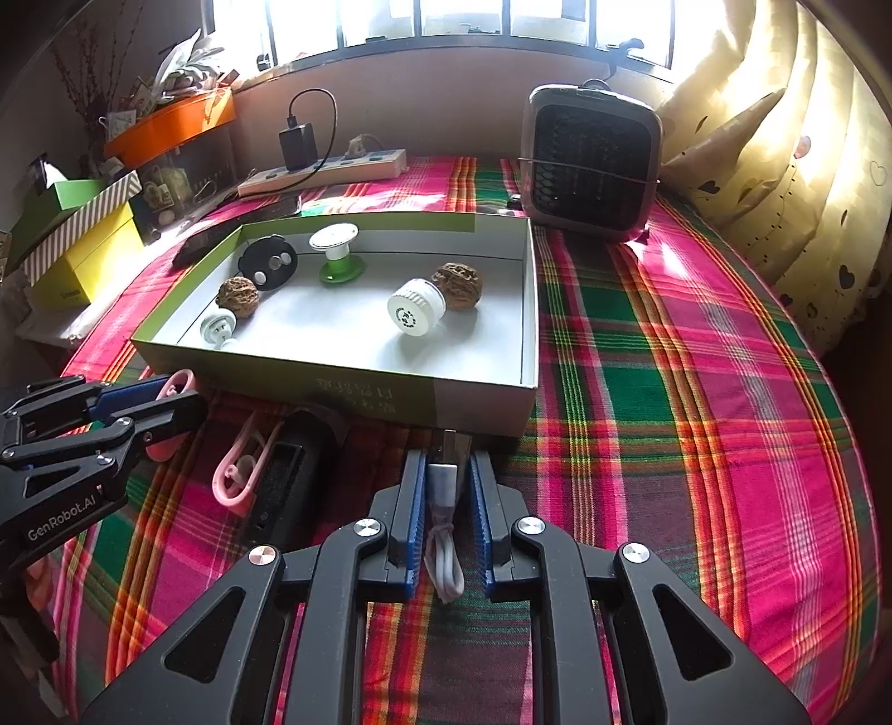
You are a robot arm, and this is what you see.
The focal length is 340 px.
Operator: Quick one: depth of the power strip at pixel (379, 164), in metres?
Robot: About 0.378 m.
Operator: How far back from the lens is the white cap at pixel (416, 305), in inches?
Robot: About 6.7 in.
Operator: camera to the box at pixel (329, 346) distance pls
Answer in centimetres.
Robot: About 18.7 cm.
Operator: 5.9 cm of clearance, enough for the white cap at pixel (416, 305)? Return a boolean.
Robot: True
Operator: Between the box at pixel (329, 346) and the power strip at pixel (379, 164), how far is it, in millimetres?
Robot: About 317 mm.
